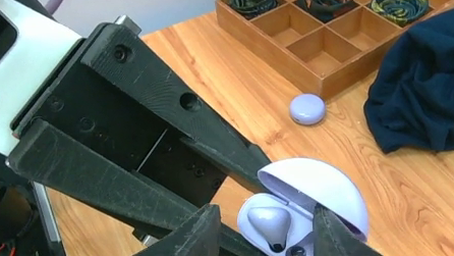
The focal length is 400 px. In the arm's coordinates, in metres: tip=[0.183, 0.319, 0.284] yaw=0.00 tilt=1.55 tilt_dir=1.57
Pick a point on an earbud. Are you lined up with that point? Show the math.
Earbud: pixel (271, 221)
Spot straight below the gripper: (265, 216)
Gap right in the image ≈ 0.002 m
Gap up in the image ≈ -0.002 m
Image right, in the arm's axes = (cos(yaw), sin(yaw)) = (cos(0.00), sin(0.00)) = (1.000, 0.000)
Image up, in the arm's axes = (-sin(yaw), cos(yaw)) = (0.000, 1.000)
Move = gap right · image right + gap up · image up = 0.002 · (1.000, 0.000) + (-0.002) · (0.000, 1.000) = (0.002, -0.002) m
Target = tip + move = (0.183, 0.319) + (0.002, -0.002) = (0.185, 0.317) m
Distance to move = √(0.002² + (-0.002)²) = 0.003 m
Lined up (within 0.02 m)? 0.003 < 0.02, so yes
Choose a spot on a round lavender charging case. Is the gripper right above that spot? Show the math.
Round lavender charging case: pixel (300, 184)
Spot straight below the gripper: (265, 216)
Gap right in the image ≈ 0.012 m
Gap up in the image ≈ 0.004 m
Image right, in the arm's axes = (cos(yaw), sin(yaw)) = (cos(0.00), sin(0.00)) = (1.000, 0.000)
Image up, in the arm's axes = (-sin(yaw), cos(yaw)) = (0.000, 1.000)
Move = gap right · image right + gap up · image up = 0.012 · (1.000, 0.000) + 0.004 · (0.000, 1.000) = (0.012, 0.004) m
Target = tip + move = (0.183, 0.319) + (0.012, 0.004) = (0.195, 0.323) m
Distance to move = √(0.012² + 0.004²) = 0.013 m
Lined up (within 0.02 m)? 0.013 < 0.02, so yes
